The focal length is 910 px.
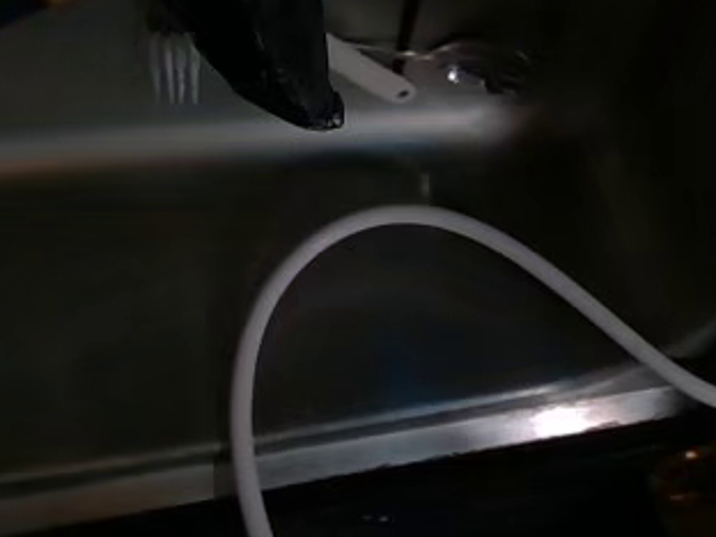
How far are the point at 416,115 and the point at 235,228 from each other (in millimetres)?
117

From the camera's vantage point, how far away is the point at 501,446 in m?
0.47

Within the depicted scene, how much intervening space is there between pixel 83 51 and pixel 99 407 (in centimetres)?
17.1

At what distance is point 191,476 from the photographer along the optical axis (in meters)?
0.44

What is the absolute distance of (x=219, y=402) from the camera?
45.5 centimetres

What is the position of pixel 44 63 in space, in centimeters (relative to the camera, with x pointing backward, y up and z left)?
(-46.8, 10.0, 15.0)

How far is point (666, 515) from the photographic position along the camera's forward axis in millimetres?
505

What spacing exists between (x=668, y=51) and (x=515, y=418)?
20.7cm

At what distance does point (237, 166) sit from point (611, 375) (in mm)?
232

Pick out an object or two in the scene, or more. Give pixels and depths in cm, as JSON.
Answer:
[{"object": "fork", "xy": [177, 67], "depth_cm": 47.5}]

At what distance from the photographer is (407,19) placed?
1.588 ft

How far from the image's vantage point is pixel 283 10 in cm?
9.6

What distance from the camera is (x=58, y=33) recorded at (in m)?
0.45

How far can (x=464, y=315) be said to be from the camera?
0.49m

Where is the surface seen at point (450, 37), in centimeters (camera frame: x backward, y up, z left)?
(-49.6, 12.7, -5.1)
